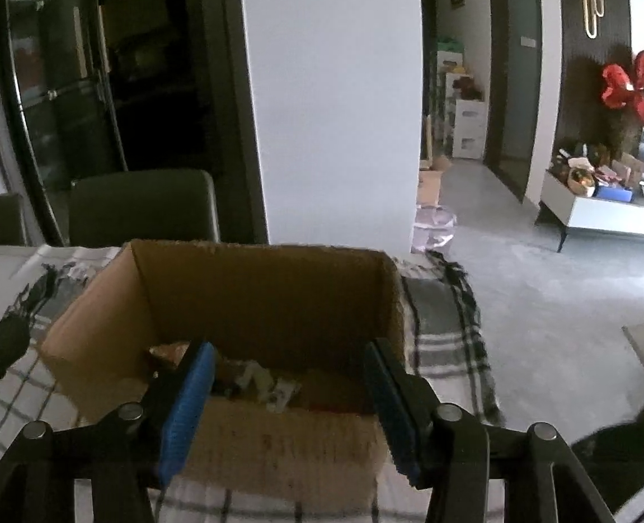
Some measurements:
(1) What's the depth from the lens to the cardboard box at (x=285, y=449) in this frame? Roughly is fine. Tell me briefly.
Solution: It's roughly 0.16 meters from the lens.
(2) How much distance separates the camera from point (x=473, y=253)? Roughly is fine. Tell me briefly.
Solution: 1.78 meters.
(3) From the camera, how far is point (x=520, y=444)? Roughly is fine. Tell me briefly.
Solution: About 0.07 meters from the camera.
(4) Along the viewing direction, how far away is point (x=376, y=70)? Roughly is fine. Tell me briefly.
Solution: Close to 1.01 meters.
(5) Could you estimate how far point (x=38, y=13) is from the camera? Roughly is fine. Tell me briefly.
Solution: It's about 0.88 meters away.
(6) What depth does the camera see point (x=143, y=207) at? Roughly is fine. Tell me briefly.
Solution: It's 0.57 meters away.
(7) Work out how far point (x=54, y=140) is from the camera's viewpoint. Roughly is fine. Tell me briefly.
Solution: It's roughly 1.29 meters from the lens.
